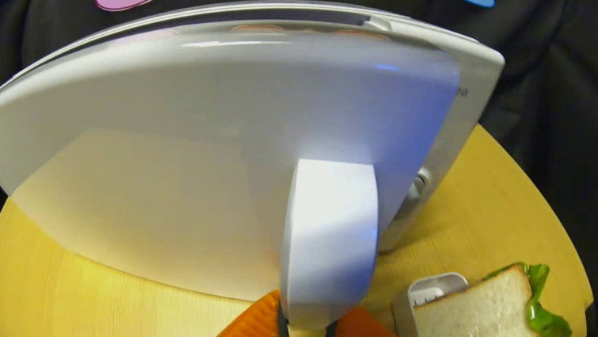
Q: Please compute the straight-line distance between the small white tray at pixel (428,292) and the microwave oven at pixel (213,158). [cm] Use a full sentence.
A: The distance of the small white tray at pixel (428,292) from the microwave oven at pixel (213,158) is about 25.6 centimeters.
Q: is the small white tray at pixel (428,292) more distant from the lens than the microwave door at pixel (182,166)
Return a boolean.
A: True
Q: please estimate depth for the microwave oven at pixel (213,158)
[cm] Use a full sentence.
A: In this image, the depth of the microwave oven at pixel (213,158) is roughly 7.7 centimeters.
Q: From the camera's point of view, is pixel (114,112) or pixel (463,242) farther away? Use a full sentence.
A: Between pixel (463,242) and pixel (114,112), the greater distance from the camera belongs to pixel (463,242).
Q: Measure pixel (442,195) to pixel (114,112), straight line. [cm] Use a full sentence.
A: Pixel (114,112) lies at a distance from pixel (442,195) of about 38.2 centimeters.
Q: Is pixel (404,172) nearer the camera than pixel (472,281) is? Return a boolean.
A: True
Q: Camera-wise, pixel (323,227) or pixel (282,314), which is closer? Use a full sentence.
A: Depth-wise, of pixel (323,227) and pixel (282,314), the nearer is pixel (323,227).
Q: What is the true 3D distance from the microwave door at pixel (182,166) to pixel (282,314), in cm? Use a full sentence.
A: The distance from the microwave door at pixel (182,166) to pixel (282,314) is 8.8 centimeters.
